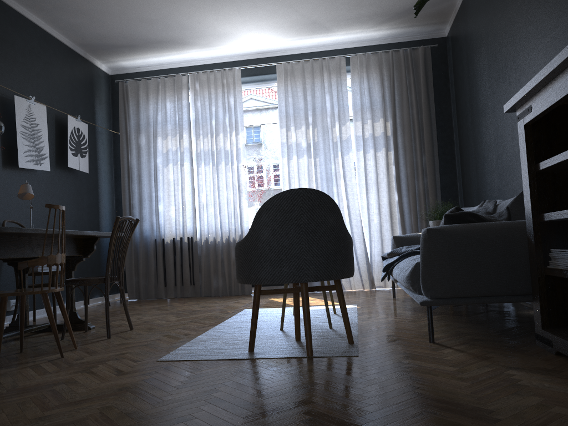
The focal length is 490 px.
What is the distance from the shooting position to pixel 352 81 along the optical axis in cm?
586

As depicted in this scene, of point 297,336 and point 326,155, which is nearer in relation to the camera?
point 297,336

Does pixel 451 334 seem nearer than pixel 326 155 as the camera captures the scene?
Yes

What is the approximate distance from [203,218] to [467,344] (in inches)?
161

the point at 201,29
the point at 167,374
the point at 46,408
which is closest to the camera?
the point at 46,408

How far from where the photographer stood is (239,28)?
5474mm

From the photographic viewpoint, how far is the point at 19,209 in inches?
180

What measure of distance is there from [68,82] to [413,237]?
13.5 feet

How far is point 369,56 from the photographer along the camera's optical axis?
5800 millimetres

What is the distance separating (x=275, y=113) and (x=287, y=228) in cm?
423

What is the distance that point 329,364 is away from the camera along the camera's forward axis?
218 centimetres

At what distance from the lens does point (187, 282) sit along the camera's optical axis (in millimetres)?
5997

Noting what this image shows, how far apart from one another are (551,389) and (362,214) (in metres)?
4.14

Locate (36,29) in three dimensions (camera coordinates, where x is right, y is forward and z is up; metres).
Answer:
(-2.51, 5.00, 1.95)

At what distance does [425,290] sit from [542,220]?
65 cm

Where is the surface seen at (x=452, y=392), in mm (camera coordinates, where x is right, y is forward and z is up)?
(576, 1676, -587)

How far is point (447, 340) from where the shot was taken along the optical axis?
2562 mm

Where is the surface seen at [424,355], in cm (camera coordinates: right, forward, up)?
(64, 224, -62)

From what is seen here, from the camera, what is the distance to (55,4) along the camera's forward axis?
15.5 feet

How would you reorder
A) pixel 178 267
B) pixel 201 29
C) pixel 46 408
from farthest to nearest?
pixel 178 267
pixel 201 29
pixel 46 408

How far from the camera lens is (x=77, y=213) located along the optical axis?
5.52m

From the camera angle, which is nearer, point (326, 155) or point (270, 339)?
point (270, 339)

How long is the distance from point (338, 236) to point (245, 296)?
3.43m
